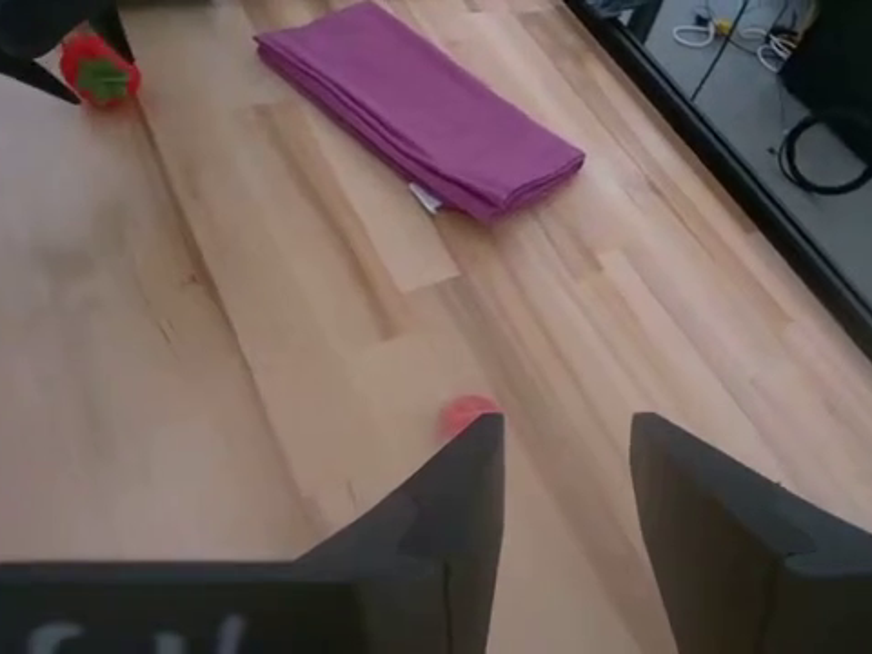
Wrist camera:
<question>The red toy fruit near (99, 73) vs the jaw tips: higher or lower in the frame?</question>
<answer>Higher</answer>
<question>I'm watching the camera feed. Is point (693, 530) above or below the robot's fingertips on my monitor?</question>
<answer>Below</answer>
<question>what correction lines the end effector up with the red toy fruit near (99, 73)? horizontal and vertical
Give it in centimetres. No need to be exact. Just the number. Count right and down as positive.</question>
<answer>(-26, -8)</answer>
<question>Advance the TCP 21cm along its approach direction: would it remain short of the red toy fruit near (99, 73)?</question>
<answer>Yes</answer>
